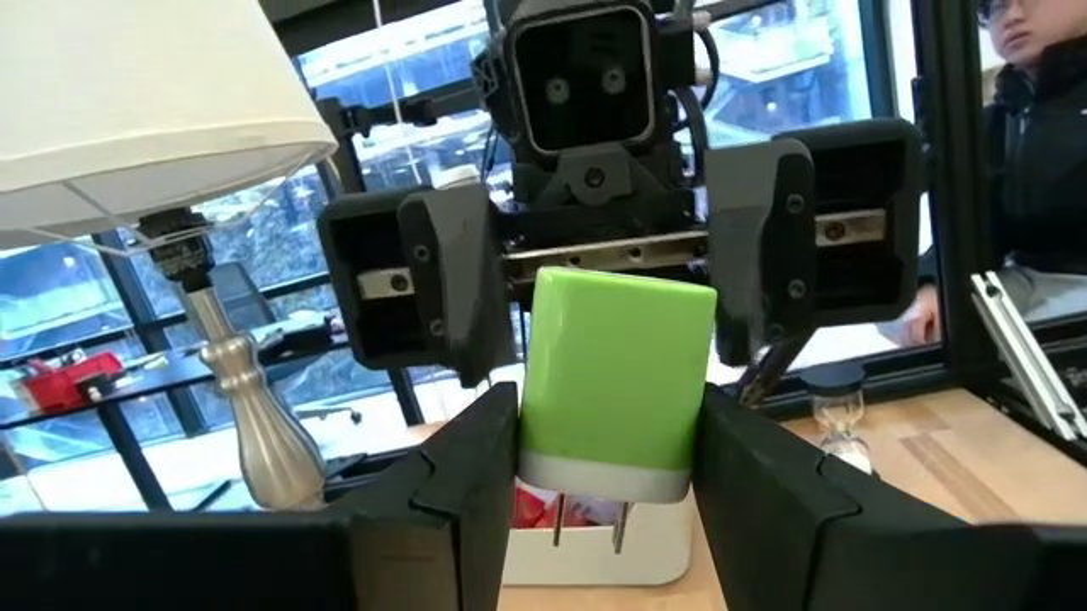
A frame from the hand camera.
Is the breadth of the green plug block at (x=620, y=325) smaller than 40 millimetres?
Yes.
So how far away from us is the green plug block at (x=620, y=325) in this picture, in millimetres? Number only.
91
